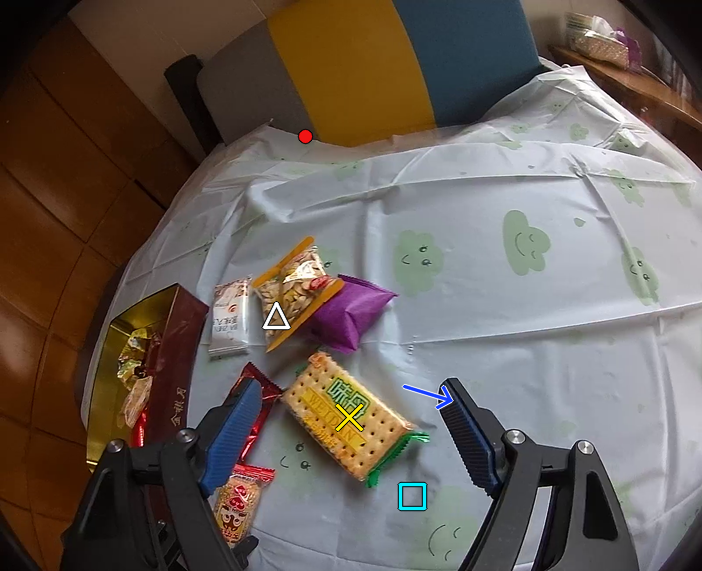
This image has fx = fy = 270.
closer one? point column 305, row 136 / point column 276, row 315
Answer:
Point column 276, row 315
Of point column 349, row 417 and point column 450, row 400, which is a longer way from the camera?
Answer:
Point column 349, row 417
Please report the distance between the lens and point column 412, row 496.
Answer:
About 138 mm
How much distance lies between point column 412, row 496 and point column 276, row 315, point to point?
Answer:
About 176 mm
